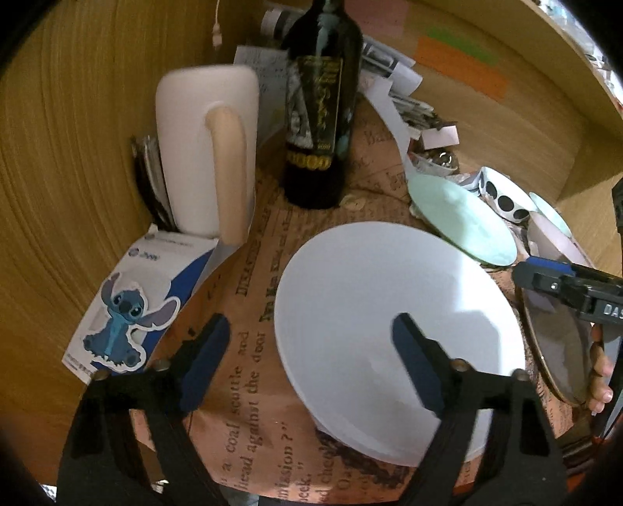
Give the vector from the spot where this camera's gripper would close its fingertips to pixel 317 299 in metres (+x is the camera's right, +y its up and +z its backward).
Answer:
(0.005, 0.004, -0.021)

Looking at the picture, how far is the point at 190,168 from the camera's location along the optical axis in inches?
5.85

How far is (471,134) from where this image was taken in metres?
0.360

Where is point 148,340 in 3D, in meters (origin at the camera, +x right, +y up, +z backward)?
(-0.092, -0.051, -0.106)

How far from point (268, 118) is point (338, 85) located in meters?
0.116

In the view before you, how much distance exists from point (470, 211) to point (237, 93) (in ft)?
1.149

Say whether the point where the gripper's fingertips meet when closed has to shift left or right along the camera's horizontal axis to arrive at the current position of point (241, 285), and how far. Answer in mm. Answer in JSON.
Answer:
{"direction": "left", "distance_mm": 55}

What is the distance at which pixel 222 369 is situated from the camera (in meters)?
0.128

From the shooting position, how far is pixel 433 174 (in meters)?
0.340

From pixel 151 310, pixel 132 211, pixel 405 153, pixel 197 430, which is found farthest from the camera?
pixel 405 153

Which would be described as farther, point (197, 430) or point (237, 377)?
point (237, 377)

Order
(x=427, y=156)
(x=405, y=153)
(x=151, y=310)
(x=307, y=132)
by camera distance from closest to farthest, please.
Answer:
(x=151, y=310), (x=307, y=132), (x=405, y=153), (x=427, y=156)

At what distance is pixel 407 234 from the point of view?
0.685 ft

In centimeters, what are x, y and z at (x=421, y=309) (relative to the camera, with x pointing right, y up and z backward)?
(8.7, -4.6, -16.9)

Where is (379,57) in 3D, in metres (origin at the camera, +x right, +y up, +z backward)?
(0.085, 0.241, -0.214)

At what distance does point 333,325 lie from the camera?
14.6cm

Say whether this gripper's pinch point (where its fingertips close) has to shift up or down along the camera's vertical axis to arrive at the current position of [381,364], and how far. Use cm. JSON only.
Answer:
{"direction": "down", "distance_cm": 3.6}

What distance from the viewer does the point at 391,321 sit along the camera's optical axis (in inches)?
6.23

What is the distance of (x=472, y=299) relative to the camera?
0.173 m

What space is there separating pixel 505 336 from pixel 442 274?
83 mm

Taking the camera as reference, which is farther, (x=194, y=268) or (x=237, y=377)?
(x=194, y=268)

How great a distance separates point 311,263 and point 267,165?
0.147 m

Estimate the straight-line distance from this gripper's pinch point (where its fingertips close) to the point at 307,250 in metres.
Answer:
0.053

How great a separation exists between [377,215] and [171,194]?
0.683 feet

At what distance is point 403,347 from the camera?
0.310ft

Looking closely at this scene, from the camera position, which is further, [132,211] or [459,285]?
[459,285]

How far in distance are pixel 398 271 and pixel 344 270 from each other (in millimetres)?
50
